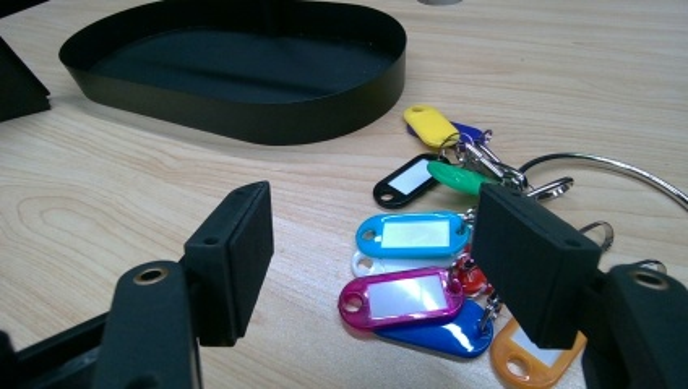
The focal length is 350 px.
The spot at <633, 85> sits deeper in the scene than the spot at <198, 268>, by 16.6 cm.
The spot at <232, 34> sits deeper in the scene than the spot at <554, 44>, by 6.5 cm.
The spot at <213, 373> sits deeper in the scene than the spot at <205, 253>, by 6.1 cm.
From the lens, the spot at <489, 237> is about 9.0 cm away.
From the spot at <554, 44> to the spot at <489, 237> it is 26.9 cm.
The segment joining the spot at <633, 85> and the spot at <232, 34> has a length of 33.5 cm.
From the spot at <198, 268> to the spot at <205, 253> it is 0.3 cm.
